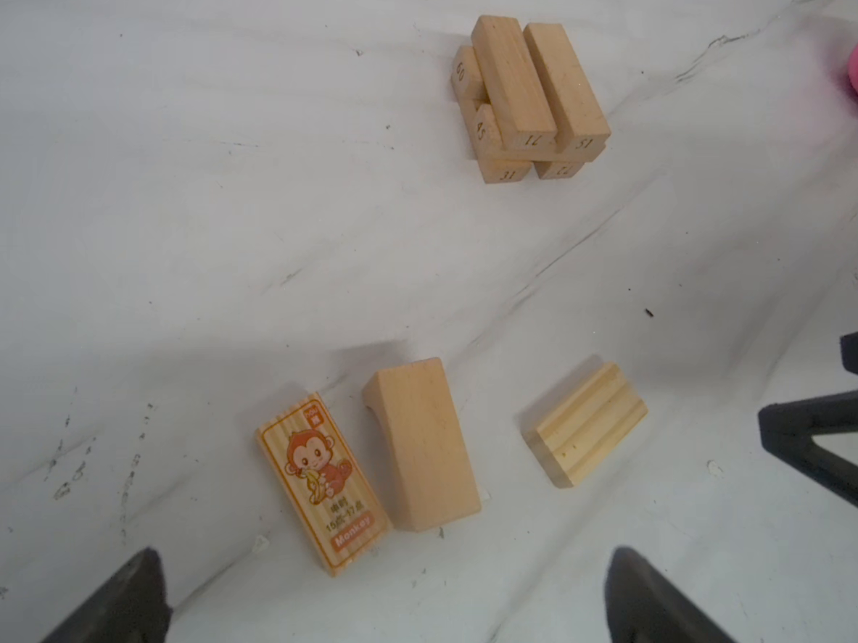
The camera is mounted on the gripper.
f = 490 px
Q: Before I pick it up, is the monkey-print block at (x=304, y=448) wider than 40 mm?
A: No.
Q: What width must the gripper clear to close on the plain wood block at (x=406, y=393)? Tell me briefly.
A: 30 mm
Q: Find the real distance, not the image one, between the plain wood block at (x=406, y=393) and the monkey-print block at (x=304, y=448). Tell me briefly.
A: Just about 45 mm.
